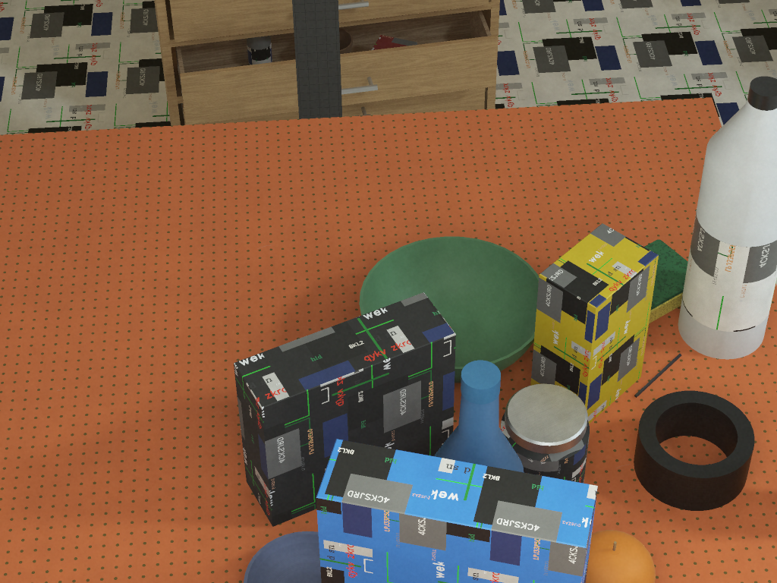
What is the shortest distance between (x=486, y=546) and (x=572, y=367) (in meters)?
0.408

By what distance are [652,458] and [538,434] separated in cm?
12.2

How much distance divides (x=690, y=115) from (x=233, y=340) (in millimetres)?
633

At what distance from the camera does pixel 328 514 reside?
47.10 inches

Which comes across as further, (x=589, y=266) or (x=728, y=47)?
(x=728, y=47)

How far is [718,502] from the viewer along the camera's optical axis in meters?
1.527

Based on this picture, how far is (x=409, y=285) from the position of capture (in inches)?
67.25

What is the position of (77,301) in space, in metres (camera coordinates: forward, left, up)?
(1.735, 0.327, -0.011)

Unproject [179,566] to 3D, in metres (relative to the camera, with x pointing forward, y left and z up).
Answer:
(1.491, 0.189, -0.249)

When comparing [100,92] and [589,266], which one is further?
[100,92]

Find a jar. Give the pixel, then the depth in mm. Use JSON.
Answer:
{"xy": [548, 431], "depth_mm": 1470}

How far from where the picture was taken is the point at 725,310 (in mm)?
1621

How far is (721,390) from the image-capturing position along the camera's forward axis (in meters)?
1.638

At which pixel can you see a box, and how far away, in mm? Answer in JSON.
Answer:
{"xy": [594, 318], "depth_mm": 1494}

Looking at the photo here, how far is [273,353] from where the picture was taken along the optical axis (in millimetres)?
1451

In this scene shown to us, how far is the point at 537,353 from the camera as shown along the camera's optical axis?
1585 millimetres

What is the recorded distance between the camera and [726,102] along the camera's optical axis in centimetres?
342.8

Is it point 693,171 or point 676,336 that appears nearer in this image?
point 676,336

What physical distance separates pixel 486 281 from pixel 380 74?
1500 millimetres
